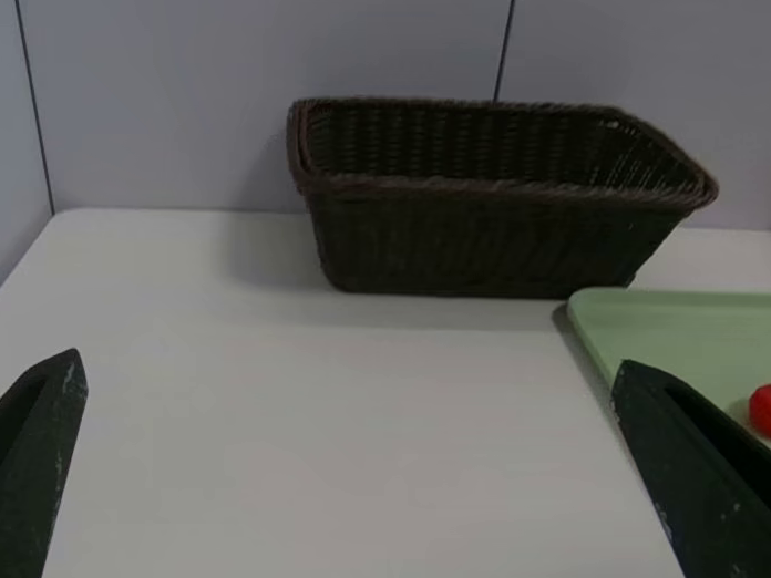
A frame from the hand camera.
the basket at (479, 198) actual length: 26.1 cm.
